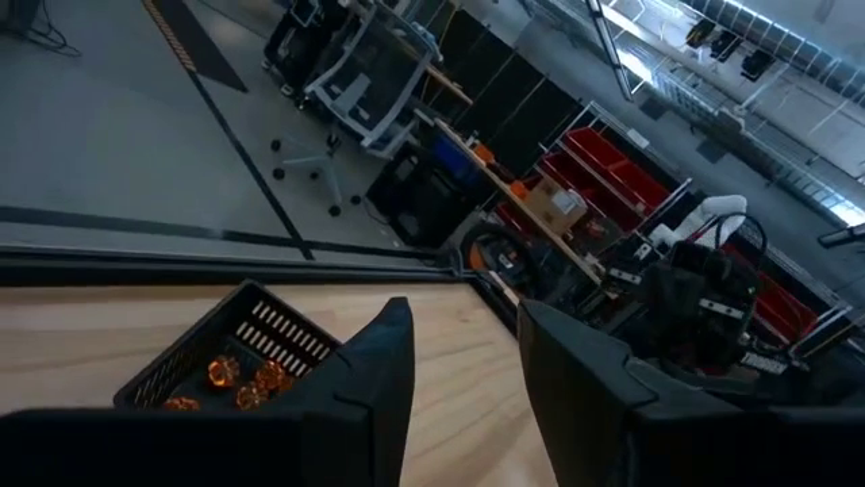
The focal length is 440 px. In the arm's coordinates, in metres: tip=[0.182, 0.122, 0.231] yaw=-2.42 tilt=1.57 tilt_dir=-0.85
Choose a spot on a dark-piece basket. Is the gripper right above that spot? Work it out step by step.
Dark-piece basket: pixel (253, 329)
Going straight down, the gripper lands: below the picture
Gap right in the picture ≈ -0.040 m
Gap up in the picture ≈ 0.230 m
Picture right, in the arm's axes = (cos(yaw), sin(yaw)) = (cos(-2.42), sin(-2.42)) = (-0.751, -0.661)
Picture up, in the arm's axes = (-sin(yaw), cos(yaw)) = (0.661, -0.751)
Move = gap right × picture right + gap up × picture up = -0.040 × (-0.751, -0.661) + 0.230 × (0.661, -0.751) = (0.182, -0.146) m
Goal = tip + move = (0.182, 0.122) + (0.182, -0.146) = (0.364, -0.024) m
Length of the move = √(0.182² + (-0.146)²) = 0.233 m
Lined up (within 0.02 m)? 0.233 ≥ 0.02, so no
